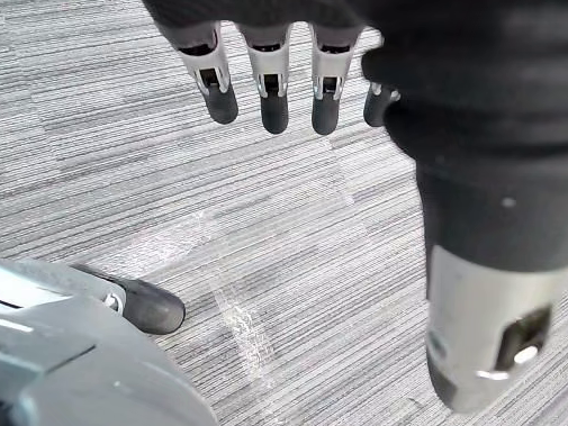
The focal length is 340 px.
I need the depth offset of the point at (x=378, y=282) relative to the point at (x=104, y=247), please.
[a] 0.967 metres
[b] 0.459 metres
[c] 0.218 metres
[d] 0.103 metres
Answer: d
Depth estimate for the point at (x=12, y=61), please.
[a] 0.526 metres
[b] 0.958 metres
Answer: a
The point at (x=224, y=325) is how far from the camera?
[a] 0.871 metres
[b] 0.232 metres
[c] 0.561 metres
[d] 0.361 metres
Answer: c
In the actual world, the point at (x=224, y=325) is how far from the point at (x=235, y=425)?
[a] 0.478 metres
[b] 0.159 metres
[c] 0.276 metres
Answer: b
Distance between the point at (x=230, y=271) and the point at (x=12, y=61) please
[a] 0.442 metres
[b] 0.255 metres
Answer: a
